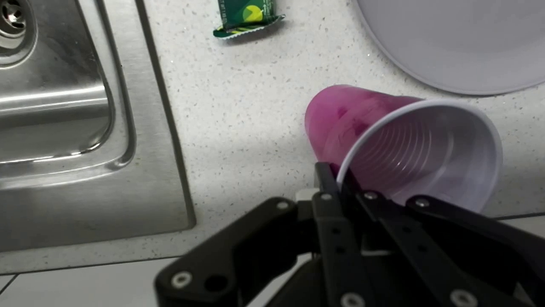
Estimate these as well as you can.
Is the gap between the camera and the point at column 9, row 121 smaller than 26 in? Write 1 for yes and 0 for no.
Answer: 1
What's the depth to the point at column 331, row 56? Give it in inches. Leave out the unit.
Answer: 10.3
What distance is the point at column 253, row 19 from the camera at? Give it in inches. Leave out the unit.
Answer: 9.2
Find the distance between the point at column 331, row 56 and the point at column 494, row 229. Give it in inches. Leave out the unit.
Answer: 7.5
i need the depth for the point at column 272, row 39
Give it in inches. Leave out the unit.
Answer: 10.0
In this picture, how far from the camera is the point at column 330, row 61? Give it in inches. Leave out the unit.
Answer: 10.3
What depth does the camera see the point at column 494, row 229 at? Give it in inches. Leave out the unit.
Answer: 4.1
